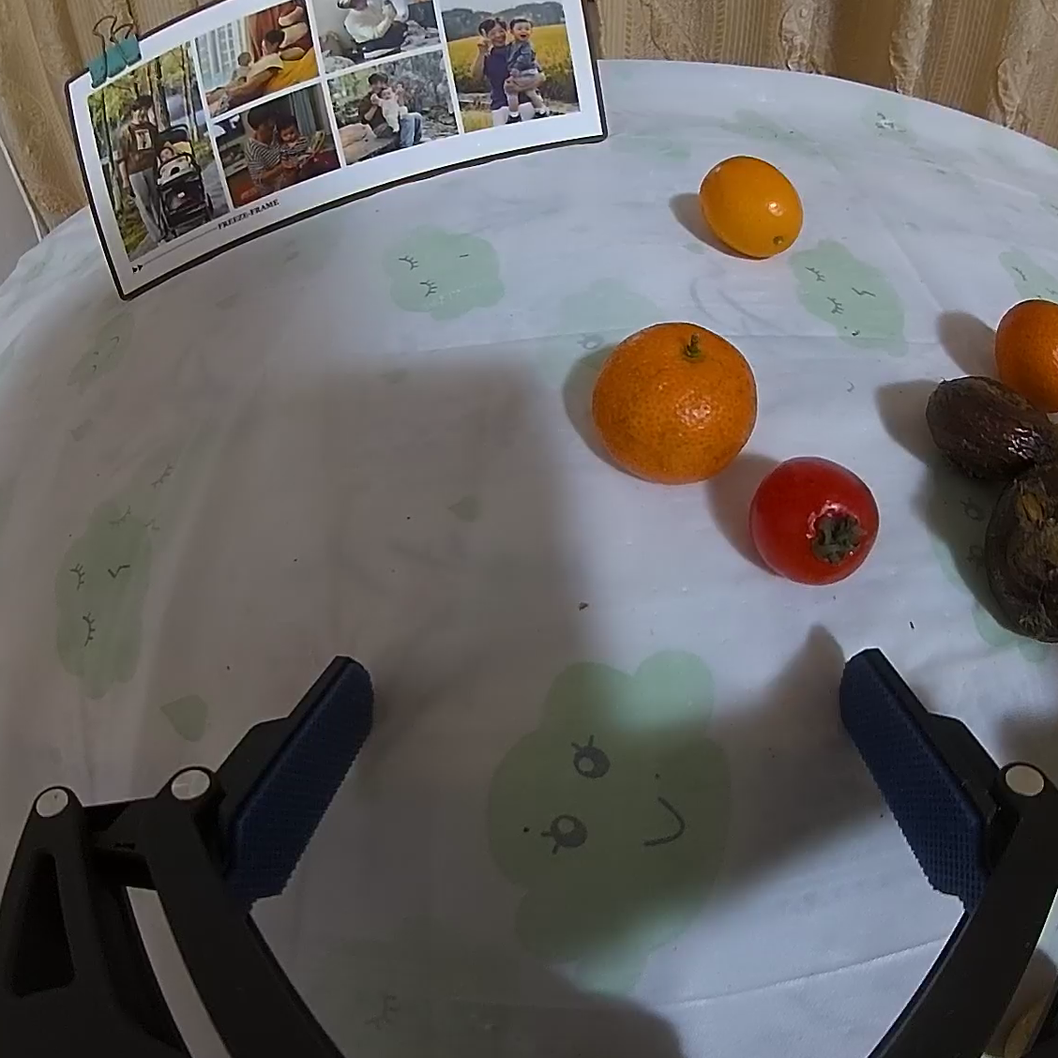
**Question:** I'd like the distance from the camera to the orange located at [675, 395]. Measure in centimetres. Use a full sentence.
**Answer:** The distance from the camera to the orange located at [675, 395] is 12.3 centimetres.

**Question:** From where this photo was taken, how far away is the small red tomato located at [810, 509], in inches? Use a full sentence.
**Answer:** The small red tomato located at [810, 509] sits 4.4 inches from the camera.

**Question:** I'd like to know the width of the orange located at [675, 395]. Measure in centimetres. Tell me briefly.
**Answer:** Measured across, the orange located at [675, 395] comes to 3.7 centimetres.

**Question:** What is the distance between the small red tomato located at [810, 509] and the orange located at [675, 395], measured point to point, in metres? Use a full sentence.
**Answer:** Going straight from the small red tomato located at [810, 509] to the orange located at [675, 395] covers 0.038 metres.

